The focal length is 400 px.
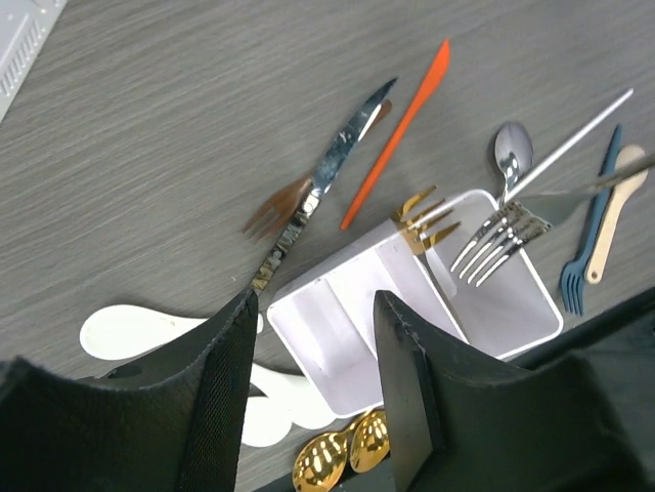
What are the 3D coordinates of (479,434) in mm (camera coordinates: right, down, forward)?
(21, 26, 56)

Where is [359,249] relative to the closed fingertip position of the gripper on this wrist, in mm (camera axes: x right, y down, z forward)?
(24, -17, 113)

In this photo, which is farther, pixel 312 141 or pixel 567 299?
pixel 567 299

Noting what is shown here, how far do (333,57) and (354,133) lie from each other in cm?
6.9

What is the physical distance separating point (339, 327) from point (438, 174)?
0.518 feet

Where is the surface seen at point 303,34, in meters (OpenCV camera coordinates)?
(-0.021, -0.179, 0.335)

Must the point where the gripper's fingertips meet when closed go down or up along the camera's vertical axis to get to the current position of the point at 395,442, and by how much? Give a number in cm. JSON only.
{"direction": "down", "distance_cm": 3.4}

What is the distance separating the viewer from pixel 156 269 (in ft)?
1.086

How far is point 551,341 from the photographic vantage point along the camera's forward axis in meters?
0.369

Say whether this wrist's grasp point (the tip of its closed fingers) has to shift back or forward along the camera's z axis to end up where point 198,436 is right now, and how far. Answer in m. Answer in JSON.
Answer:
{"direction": "back", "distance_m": 0.075}

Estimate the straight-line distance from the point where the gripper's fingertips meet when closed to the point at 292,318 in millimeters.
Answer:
197

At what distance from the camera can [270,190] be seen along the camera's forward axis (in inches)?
13.27

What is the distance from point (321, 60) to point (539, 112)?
7.83 inches

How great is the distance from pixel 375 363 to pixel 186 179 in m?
0.217

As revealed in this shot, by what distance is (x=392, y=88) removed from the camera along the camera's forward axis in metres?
0.343

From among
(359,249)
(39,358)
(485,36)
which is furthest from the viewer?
(485,36)

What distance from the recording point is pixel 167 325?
0.325m

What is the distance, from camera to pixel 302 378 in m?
0.338

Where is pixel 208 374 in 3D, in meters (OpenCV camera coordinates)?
(-0.024, 0.026, 0.082)

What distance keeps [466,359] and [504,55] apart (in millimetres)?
355

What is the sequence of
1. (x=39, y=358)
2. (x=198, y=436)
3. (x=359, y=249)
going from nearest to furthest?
(x=198, y=436) < (x=359, y=249) < (x=39, y=358)

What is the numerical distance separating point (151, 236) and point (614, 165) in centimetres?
41.1

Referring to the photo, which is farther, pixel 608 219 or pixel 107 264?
pixel 608 219

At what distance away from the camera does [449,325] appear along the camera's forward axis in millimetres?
245

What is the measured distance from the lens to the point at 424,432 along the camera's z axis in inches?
3.08

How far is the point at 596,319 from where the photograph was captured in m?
0.373
